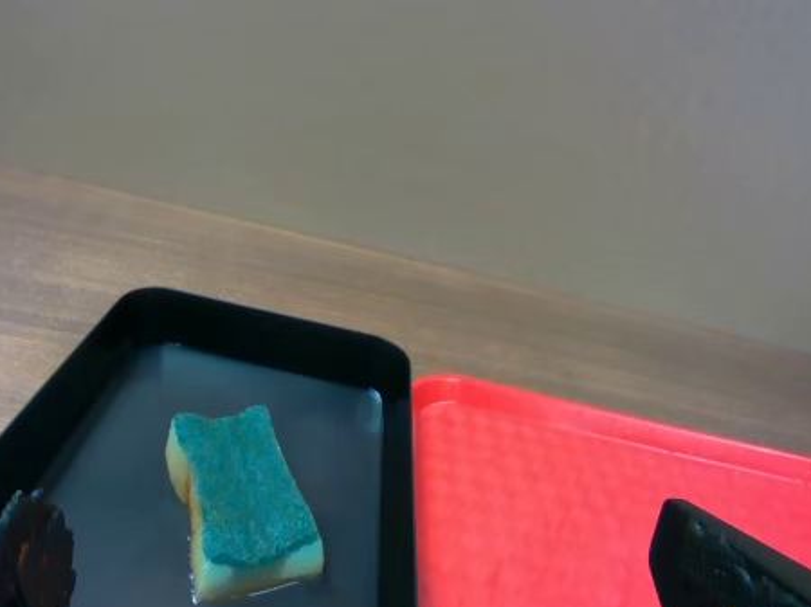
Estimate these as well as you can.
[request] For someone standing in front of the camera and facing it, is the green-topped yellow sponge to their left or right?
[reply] right
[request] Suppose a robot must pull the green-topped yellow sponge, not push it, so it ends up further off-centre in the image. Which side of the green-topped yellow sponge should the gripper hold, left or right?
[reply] left
